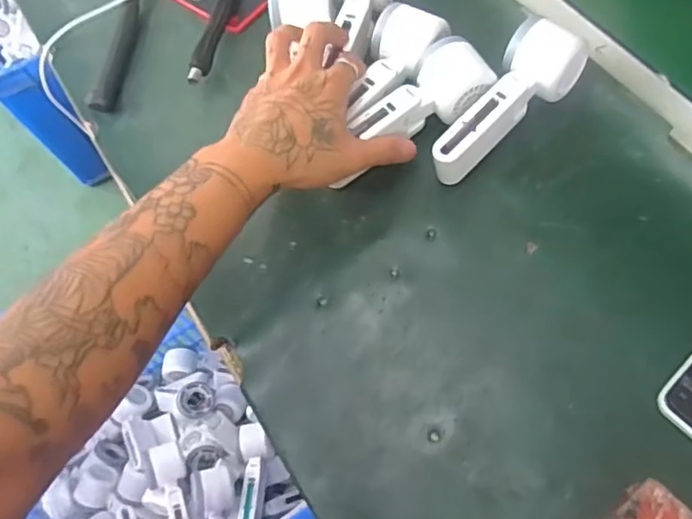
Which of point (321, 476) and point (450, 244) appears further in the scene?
point (450, 244)

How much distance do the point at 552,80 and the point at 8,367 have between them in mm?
427

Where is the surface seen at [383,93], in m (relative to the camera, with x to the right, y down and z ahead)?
(0.033, -0.141, 0.502)

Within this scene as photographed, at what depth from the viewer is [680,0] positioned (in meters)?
0.550

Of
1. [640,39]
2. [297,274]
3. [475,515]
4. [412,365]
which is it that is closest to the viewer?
[475,515]

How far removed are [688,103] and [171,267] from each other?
0.454m

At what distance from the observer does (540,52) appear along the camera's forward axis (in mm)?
481

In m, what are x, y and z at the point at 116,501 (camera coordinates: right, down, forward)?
(-0.364, 0.388, 1.017)

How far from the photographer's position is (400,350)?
0.442 meters

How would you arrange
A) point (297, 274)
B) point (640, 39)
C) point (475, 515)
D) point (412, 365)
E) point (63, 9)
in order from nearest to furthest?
1. point (475, 515)
2. point (412, 365)
3. point (297, 274)
4. point (640, 39)
5. point (63, 9)

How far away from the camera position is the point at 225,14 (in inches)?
23.69

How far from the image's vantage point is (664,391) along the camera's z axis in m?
0.389

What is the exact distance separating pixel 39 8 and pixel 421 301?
20.83 inches

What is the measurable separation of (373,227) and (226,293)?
0.416 ft

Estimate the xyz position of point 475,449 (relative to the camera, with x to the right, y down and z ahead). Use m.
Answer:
(0.089, 0.129, 0.402)

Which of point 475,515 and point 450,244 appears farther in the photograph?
point 450,244

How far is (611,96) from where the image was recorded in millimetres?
493

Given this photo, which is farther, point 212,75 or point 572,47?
point 212,75

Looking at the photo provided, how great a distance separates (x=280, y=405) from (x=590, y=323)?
0.759ft

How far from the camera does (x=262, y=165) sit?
1.339ft

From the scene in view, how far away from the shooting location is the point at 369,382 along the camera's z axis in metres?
0.439

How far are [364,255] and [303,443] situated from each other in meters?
0.150

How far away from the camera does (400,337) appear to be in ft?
1.464
